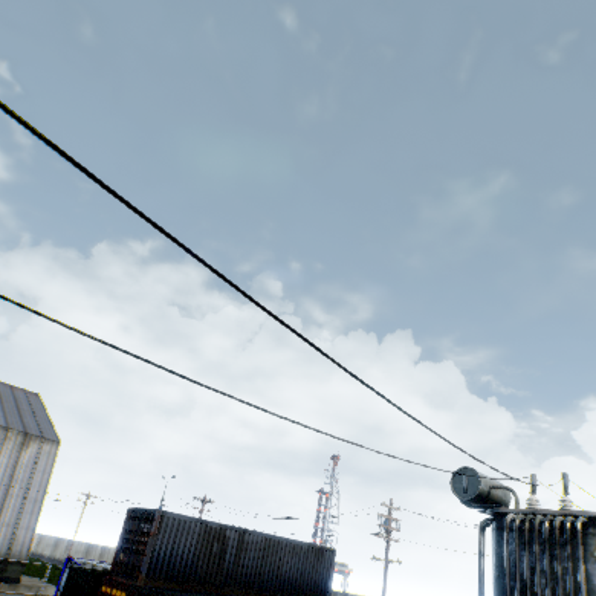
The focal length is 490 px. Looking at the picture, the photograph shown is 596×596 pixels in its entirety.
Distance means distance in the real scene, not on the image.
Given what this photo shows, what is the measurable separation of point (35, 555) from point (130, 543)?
69.9 meters

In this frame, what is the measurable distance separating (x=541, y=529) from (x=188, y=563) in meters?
16.4

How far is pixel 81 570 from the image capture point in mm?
22641

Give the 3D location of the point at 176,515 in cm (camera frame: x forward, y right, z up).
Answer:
(2118, -540, -986)

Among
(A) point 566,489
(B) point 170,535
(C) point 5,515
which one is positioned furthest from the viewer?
(C) point 5,515

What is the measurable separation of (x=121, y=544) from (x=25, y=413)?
2894 centimetres

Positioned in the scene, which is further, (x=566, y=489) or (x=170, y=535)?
(x=170, y=535)

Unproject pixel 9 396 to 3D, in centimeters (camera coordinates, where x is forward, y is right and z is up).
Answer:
(4721, -2768, -983)

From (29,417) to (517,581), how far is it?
45478 millimetres

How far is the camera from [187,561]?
2096 cm

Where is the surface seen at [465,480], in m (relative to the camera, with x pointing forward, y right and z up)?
(11.51, 4.13, -4.54)

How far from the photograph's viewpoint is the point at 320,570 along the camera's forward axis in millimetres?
26251

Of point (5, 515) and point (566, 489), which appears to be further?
point (5, 515)

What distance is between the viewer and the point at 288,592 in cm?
2430

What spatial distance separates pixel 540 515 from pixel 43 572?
2394 inches

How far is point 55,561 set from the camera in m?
68.9

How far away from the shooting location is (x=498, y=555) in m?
10.5

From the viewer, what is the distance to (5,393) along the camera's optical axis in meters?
47.4

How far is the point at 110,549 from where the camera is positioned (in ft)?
198

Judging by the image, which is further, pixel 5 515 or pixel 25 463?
pixel 25 463

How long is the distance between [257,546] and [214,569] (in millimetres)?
2709

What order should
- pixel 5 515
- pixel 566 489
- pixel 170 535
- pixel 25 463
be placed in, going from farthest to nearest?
pixel 25 463, pixel 5 515, pixel 170 535, pixel 566 489

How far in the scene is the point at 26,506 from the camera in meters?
37.8
